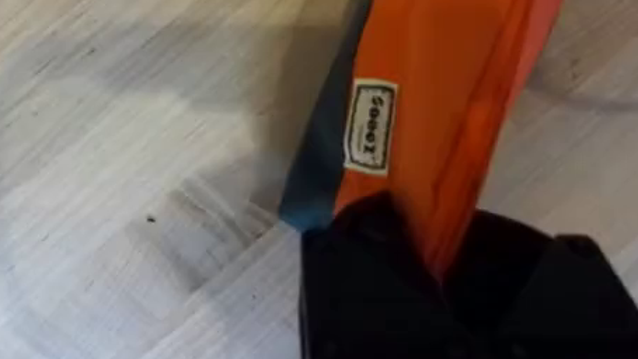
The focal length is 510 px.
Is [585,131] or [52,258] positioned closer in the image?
[52,258]

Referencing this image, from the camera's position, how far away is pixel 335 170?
253 millimetres

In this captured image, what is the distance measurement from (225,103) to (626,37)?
21.8 centimetres

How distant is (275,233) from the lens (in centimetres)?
26.2

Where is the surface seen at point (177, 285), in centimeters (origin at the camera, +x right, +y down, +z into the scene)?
(-7.2, 5.4, 25.6)

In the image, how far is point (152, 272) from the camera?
0.829ft

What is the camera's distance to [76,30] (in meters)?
0.239

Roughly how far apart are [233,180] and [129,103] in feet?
0.206

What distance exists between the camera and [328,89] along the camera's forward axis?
0.840 feet

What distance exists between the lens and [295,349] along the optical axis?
0.270 m

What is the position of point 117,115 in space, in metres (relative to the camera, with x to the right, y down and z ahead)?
(-0.098, -0.031, 0.244)

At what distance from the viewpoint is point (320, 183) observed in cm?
25.5

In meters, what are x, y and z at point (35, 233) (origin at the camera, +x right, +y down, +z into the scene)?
(-0.137, 0.026, 0.240)

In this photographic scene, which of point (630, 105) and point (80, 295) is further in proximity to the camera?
point (630, 105)

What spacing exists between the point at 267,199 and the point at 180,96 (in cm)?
6.7

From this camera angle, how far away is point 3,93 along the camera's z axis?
23.3 cm

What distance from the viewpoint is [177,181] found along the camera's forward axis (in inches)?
9.89

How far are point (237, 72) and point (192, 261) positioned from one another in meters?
0.098

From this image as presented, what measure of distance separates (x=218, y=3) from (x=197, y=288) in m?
0.143

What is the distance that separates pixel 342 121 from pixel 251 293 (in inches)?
3.95

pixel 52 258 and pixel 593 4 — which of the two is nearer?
pixel 52 258
